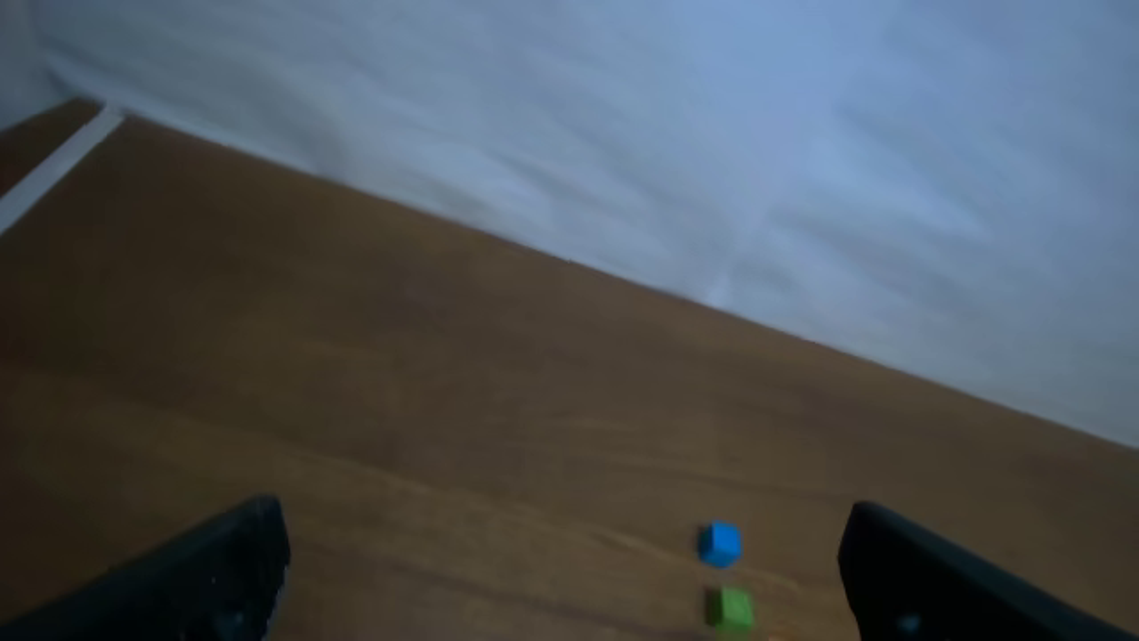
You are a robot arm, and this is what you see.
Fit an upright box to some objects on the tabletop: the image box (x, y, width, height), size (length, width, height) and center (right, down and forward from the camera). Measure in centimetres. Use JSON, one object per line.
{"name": "blue cube", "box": [698, 522, 44, 46], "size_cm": [3.3, 2.9, 2.6], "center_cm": [13.2, 20.4, 52.1]}

